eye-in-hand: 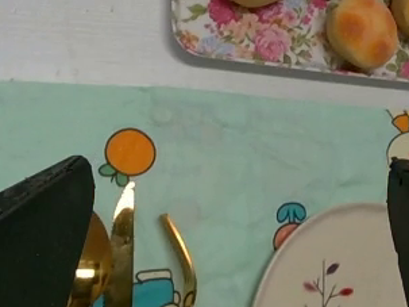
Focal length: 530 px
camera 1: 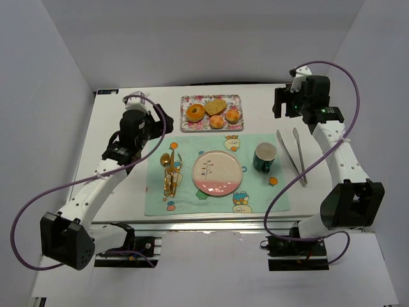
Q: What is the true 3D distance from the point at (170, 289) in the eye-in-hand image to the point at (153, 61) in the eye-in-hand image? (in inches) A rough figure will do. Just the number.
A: 6
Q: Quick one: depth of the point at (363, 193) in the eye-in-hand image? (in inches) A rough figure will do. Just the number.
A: 17
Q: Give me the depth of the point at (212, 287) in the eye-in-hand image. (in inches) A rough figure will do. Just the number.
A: 15
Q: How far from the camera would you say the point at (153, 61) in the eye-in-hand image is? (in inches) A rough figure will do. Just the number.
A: 16
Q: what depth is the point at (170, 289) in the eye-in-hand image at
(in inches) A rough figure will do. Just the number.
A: 15
